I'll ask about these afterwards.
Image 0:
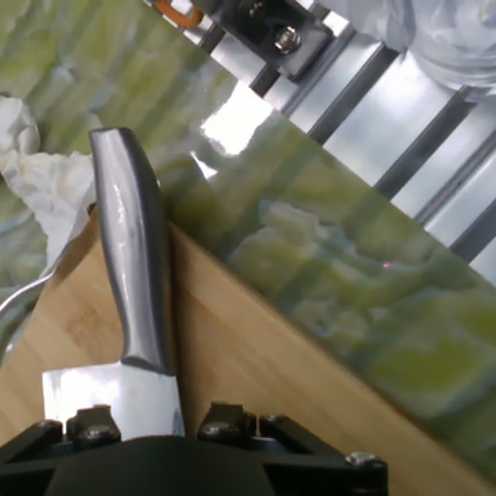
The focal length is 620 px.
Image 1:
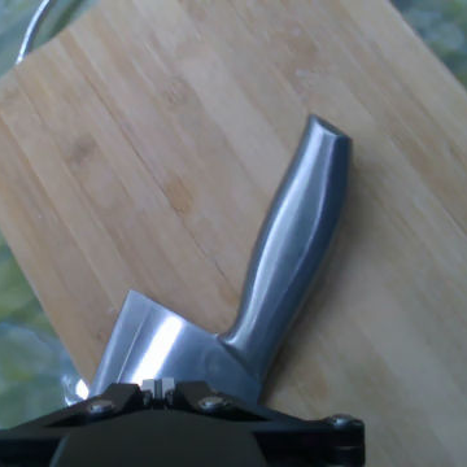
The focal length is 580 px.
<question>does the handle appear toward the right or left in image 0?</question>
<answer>left</answer>
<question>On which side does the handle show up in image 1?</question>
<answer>right</answer>
